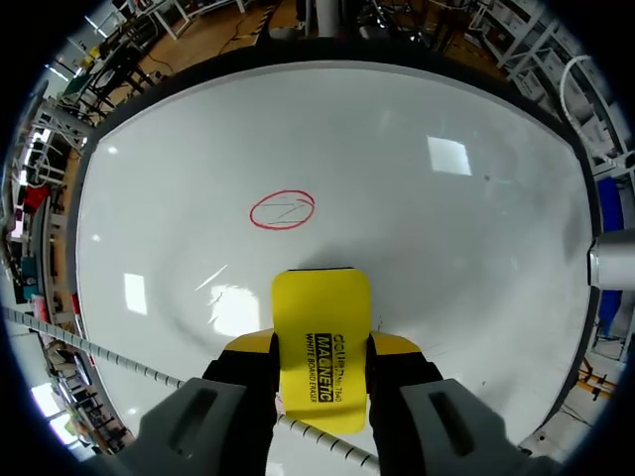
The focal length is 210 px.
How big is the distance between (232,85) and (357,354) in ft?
0.794

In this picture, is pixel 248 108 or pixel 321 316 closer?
pixel 321 316

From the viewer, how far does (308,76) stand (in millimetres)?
144

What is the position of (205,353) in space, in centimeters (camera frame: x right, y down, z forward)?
(-9.8, 9.3, 13.7)

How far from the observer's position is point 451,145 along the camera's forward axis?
13.5 centimetres

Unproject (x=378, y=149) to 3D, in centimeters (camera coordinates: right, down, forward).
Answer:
(4.1, -6.8, 13.8)

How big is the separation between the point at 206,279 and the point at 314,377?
106 millimetres

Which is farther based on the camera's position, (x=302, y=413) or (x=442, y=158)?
(x=442, y=158)

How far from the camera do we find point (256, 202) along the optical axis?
14.1 cm

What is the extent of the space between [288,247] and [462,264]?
129 mm

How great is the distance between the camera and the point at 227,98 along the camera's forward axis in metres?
0.148

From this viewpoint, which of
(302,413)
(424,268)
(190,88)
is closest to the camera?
(302,413)

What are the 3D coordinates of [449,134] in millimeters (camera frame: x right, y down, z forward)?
(108, -92, 135)

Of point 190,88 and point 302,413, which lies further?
point 190,88

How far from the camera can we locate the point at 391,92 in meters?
0.140

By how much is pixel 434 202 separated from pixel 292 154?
0.357 feet

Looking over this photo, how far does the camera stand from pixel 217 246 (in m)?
0.142

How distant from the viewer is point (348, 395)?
3.41 inches

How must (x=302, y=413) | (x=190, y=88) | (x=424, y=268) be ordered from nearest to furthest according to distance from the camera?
1. (x=302, y=413)
2. (x=424, y=268)
3. (x=190, y=88)

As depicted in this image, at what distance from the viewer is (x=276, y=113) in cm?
14.4

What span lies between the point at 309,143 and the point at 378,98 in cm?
7.4

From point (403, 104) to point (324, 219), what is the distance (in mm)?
121

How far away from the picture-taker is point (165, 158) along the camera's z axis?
15.0cm
